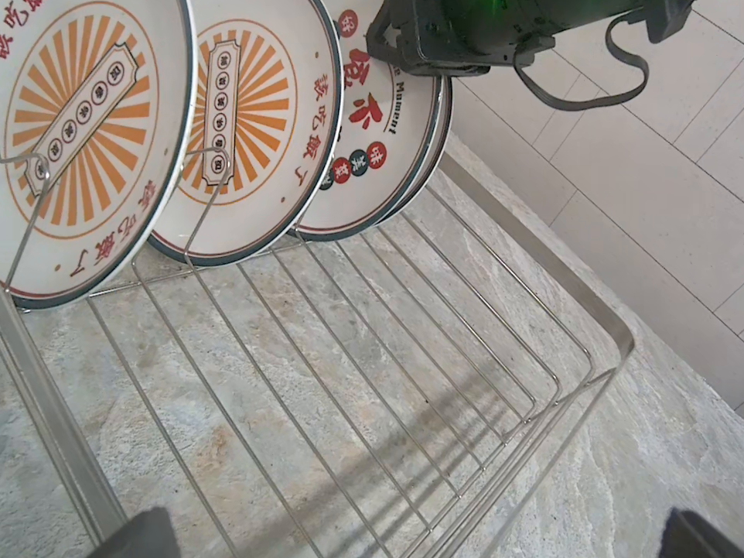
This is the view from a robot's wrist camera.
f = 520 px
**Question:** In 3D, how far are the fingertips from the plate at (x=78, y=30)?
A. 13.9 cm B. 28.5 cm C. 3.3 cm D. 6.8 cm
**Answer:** B

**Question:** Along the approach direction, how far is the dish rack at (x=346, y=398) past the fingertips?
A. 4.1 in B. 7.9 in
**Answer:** B

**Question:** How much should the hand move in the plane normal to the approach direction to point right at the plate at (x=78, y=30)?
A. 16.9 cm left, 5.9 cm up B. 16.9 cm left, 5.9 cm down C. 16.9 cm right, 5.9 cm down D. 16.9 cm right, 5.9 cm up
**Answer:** A

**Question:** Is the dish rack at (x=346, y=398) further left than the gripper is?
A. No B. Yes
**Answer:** B

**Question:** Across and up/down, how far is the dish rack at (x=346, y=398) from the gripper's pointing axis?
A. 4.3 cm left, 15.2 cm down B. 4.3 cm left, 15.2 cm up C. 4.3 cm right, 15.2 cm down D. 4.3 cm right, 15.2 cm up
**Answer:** A

